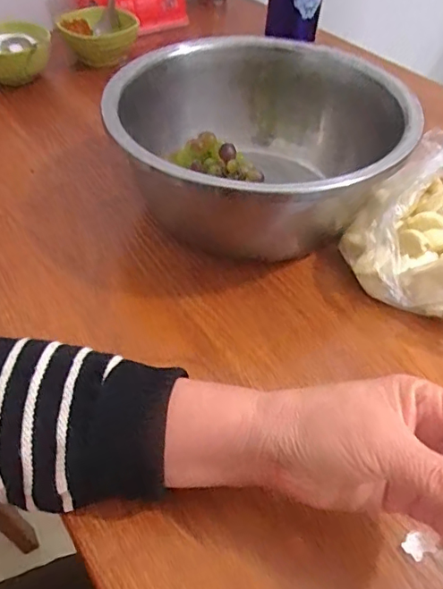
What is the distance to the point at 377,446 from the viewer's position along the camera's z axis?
25.1 centimetres

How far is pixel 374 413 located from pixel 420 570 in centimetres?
11.8

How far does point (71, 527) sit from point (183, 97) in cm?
41.4

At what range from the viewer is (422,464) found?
0.806 feet

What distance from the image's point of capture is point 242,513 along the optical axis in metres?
0.321

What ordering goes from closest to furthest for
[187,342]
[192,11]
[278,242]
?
[187,342], [278,242], [192,11]

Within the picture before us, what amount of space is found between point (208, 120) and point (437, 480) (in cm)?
41.5

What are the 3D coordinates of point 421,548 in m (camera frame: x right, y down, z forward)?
(0.119, 0.153, 0.314)

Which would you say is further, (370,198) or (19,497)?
(370,198)

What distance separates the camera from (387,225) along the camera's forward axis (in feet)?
1.424

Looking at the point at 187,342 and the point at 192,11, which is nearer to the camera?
the point at 187,342

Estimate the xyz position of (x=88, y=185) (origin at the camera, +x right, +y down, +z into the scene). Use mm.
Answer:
(-146, -119, 557)

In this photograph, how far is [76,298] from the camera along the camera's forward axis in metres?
0.440

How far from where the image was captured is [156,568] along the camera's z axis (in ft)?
0.970

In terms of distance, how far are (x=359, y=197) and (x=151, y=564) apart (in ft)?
1.079

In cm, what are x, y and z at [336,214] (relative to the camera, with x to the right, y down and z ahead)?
(9.9, -7.0, 45.8)

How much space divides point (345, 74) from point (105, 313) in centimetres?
32.0

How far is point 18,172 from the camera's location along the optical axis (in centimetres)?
55.9

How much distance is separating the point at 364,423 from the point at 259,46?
0.437 metres

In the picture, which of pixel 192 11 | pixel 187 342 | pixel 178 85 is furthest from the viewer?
pixel 192 11

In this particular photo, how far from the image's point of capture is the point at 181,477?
292 mm

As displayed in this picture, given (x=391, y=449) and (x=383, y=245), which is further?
(x=383, y=245)

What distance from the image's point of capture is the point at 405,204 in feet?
1.469
